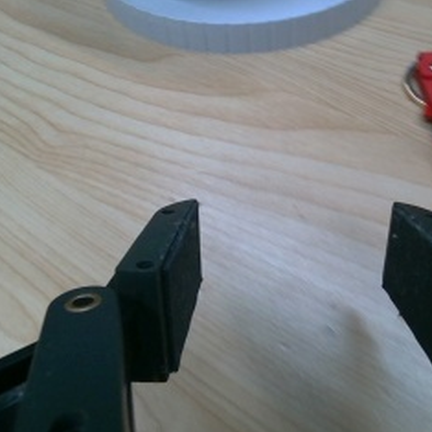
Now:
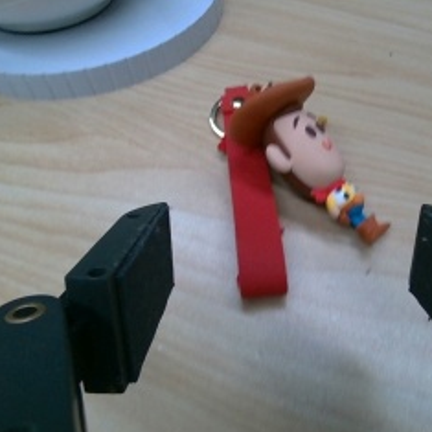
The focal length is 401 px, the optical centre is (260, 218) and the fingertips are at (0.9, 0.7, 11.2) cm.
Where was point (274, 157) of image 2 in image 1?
out of view
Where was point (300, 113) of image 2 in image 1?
out of view
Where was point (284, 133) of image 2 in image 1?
out of view
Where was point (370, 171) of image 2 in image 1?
out of view
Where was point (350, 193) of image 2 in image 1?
out of view
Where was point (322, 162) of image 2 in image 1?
out of view
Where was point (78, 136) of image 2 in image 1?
[261, 92]
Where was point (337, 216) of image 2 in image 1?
out of view
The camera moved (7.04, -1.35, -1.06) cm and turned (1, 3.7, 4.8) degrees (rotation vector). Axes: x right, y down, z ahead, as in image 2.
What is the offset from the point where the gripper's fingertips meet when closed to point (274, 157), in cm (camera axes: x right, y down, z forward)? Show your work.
Same point in image 1: out of view, so can't triangulate
Depth by eye: about 14.5 cm
Right of the camera = (x - centre x) * depth / focal length = (274 - 260) * 14.5 / 401 = 0.5 cm
Down from the camera = (y - centre y) * depth / focal length = (157 - 218) * 14.5 / 401 = -2.2 cm
From the fingertips = (right, down, depth) - fingertips = (0.5, -2.2, 14.5) - (0.9, 0.7, 11.2) = (-0.4, -2.9, 3.3) cm
Between the fingers? no
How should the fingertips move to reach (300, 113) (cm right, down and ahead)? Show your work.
Same point in image 1: out of view, so can't triangulate
Depth by eye: about 15.0 cm
Right of the camera = (x - centre x) * depth / focal length = (300 - 260) * 15.0 / 401 = 1.5 cm
Down from the camera = (y - centre y) * depth / focal length = (113 - 218) * 15.0 / 401 = -3.9 cm
From the fingertips = (right, down, depth) - fingertips = (1.5, -3.9, 15.0) - (0.9, 0.7, 11.2) = (0.6, -4.6, 3.8) cm
Between the fingers? no
